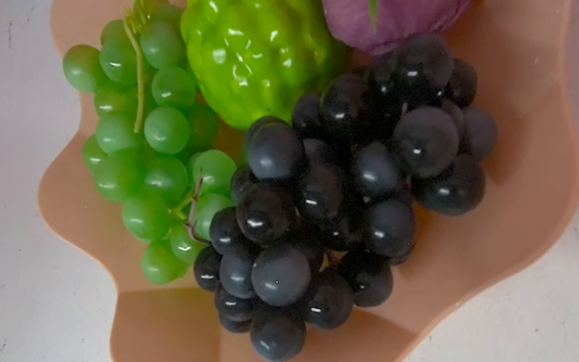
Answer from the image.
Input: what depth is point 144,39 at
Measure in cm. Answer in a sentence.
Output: From the viewpoint of this photo, point 144,39 is 20.1 centimeters away.
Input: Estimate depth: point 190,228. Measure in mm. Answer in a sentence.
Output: Point 190,228 sits 175 millimeters from the camera.
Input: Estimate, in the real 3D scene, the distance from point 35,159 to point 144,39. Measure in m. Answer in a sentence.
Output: Point 144,39 lies at a distance from point 35,159 of about 0.214 meters.
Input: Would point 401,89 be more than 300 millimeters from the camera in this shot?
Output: No.
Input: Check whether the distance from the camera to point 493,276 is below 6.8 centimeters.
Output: No.
